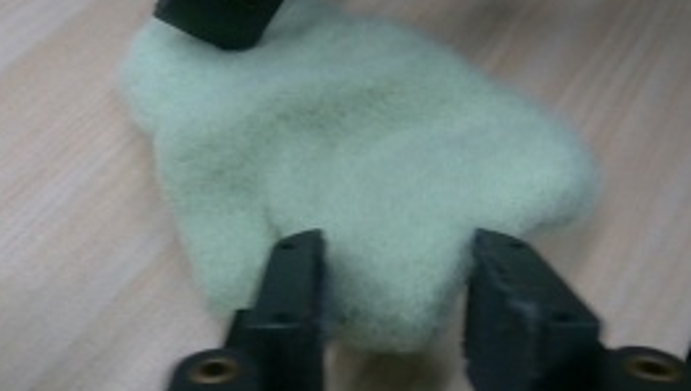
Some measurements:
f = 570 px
The z-distance from the camera to the surface at <668, 358> is 7 cm.
Looking through the camera, the surface at <568, 350> is about 7 cm away.
The scene depth at the surface at <482, 289> is 9 cm.
The distance between the camera and the surface at <161, 360> comes out to 12 cm.
From the surface at <9, 38> to the surface at <668, 358> it is 19 cm.
The 3D distance between the surface at <497, 87> and the surface at <482, 289> comes to 8 cm.
The surface at <161, 360> and the surface at <568, 350> are 8 cm apart.
